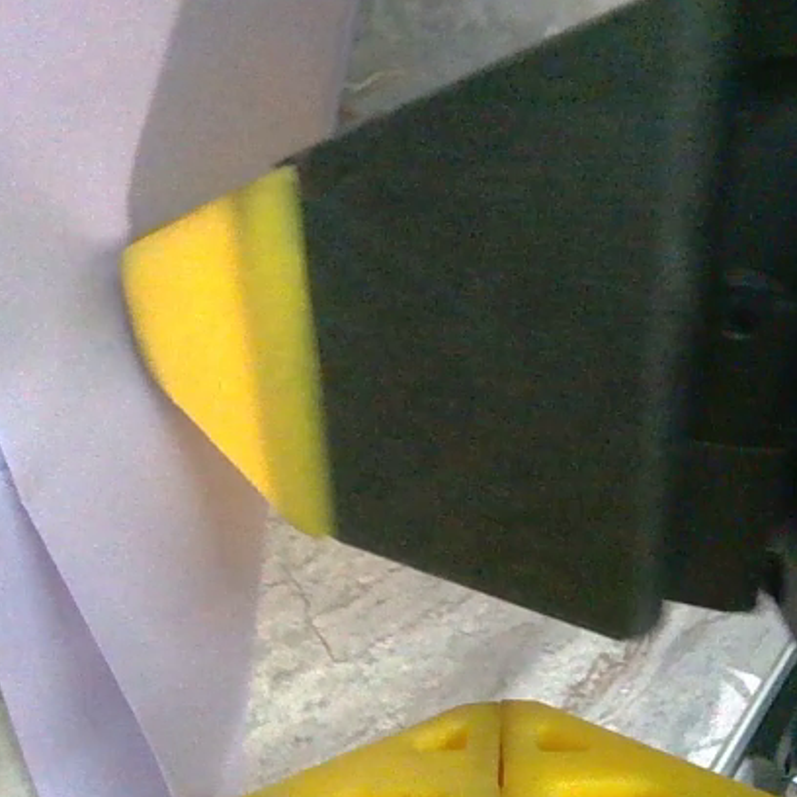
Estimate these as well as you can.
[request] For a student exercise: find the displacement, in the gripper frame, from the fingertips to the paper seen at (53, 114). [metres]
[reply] left by 0.050 m, up by 0.070 m and forward by 0.024 m
